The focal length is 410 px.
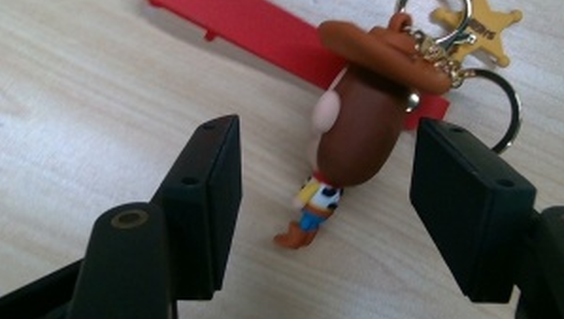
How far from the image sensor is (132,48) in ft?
0.443

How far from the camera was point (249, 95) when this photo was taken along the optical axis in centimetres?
13.7

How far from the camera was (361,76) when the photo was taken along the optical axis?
0.351ft

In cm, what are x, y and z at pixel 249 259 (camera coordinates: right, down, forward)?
(-1.1, 3.4, 14.2)

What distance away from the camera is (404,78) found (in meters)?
0.085

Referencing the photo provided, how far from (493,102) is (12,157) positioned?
0.164 meters

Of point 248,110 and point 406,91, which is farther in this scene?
point 248,110

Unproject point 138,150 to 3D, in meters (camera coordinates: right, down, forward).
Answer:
(-0.048, -0.003, 0.138)

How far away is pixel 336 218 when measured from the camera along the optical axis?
14.1cm

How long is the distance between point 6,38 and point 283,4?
3.62 inches

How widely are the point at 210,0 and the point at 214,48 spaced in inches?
0.71

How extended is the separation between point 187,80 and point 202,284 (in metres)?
0.079

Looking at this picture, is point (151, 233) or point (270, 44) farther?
point (270, 44)

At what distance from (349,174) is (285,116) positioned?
3.5 cm

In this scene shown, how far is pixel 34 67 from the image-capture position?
0.135 meters

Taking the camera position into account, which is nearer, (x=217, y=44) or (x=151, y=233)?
(x=151, y=233)

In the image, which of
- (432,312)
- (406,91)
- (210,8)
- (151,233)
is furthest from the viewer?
(432,312)

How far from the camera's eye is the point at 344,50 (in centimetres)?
10.0

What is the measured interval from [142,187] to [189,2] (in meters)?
0.062

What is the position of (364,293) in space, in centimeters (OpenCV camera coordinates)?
(2.9, 4.6, 14.4)

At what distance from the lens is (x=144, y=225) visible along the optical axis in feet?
0.223

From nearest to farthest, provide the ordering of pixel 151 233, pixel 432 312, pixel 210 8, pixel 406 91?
pixel 151 233
pixel 406 91
pixel 210 8
pixel 432 312

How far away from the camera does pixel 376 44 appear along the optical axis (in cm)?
8.3
